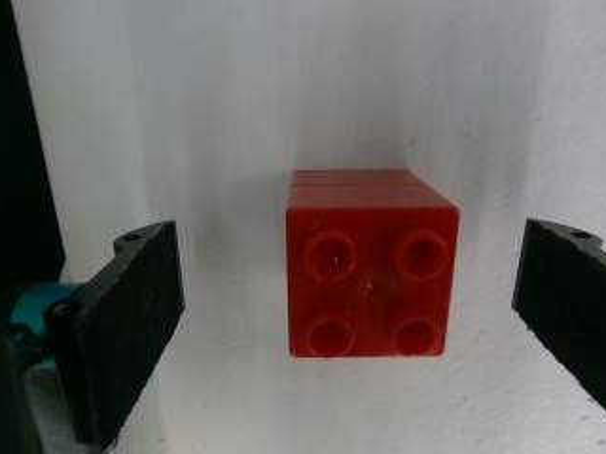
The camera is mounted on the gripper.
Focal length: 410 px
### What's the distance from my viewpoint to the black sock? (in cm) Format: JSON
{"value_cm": null}

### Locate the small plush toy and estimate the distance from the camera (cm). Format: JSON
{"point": null, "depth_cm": null}

### Find a red four-stud brick and give the pixel. Format: JSON
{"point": [370, 277]}

